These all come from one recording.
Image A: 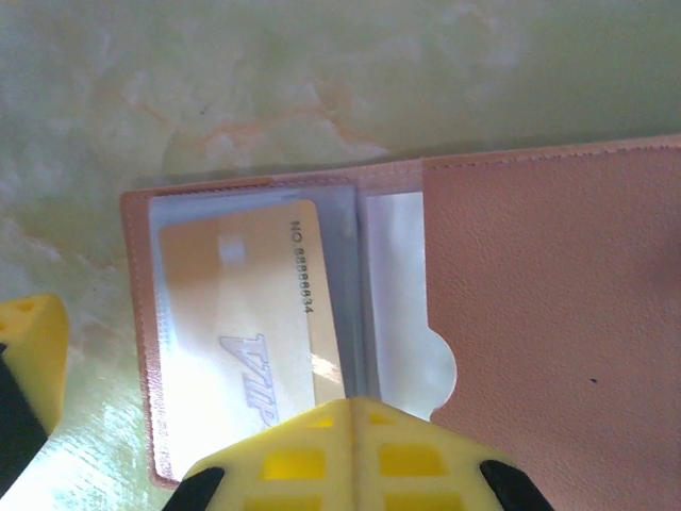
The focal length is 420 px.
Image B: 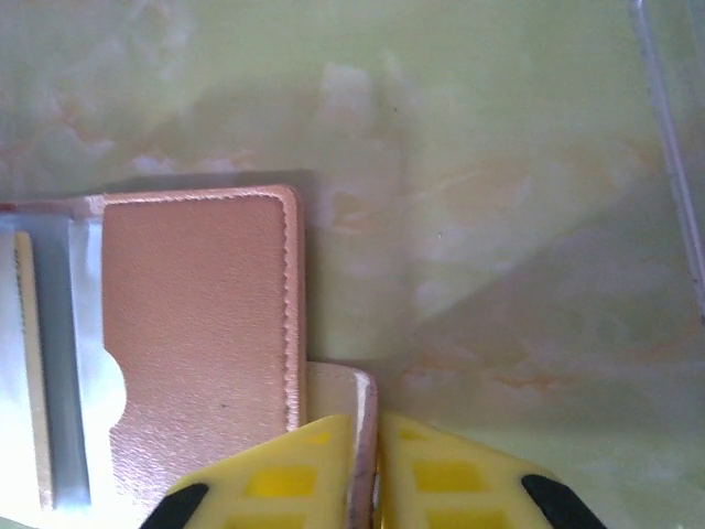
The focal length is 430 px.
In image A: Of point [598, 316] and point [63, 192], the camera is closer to point [598, 316].
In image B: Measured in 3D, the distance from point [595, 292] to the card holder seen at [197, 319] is 3.5 inches.
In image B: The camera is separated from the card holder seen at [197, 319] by 4.1 inches.
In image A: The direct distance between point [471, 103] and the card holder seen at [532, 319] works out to 2.2 inches.
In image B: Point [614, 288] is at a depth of 3.1 inches.
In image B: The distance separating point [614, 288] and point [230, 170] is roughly 3.6 inches.
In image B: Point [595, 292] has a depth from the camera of 3.2 inches.
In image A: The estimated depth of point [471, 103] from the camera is 4.0 inches.
